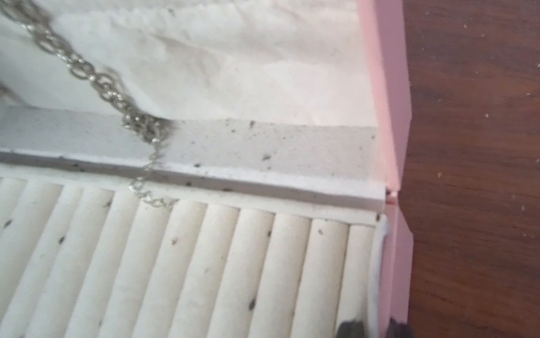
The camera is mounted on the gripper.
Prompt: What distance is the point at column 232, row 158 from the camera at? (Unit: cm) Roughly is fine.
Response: 13cm, roughly.

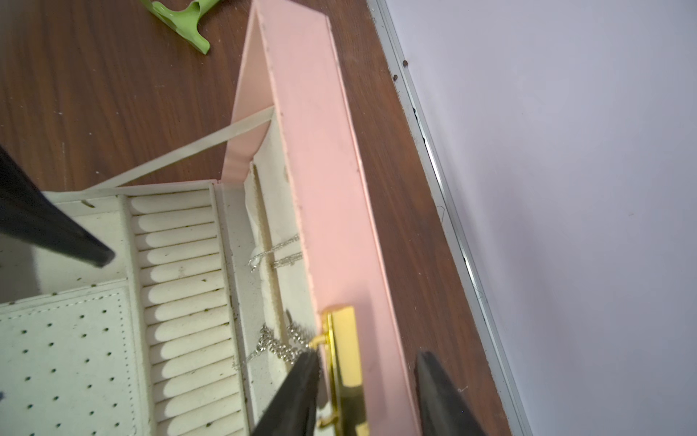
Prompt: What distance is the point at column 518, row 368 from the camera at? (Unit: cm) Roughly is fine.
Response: 36cm, roughly.

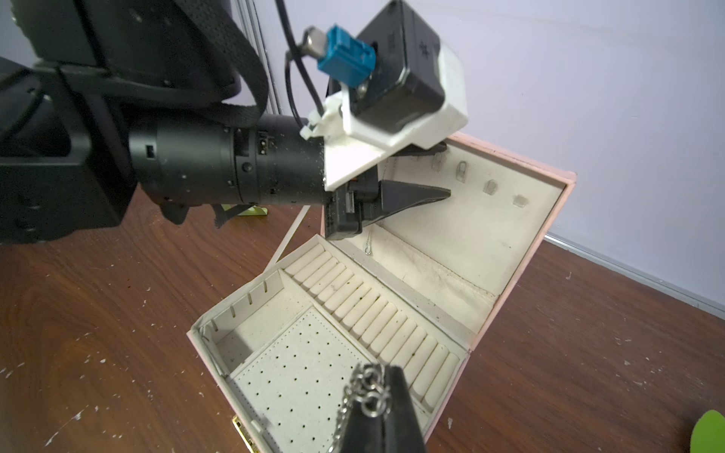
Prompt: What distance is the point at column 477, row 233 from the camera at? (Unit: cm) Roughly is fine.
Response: 23cm, roughly.

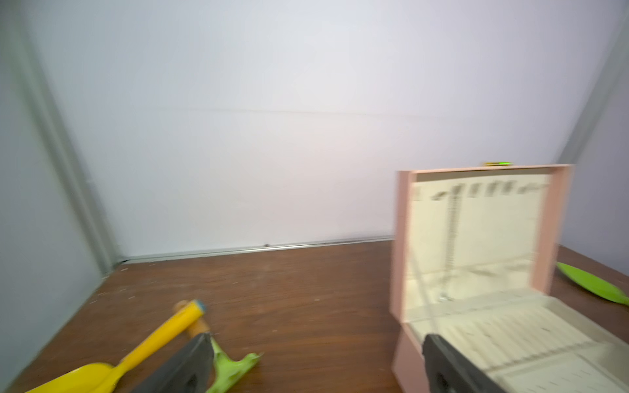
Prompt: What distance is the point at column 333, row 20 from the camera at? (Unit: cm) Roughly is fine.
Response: 42cm, roughly.

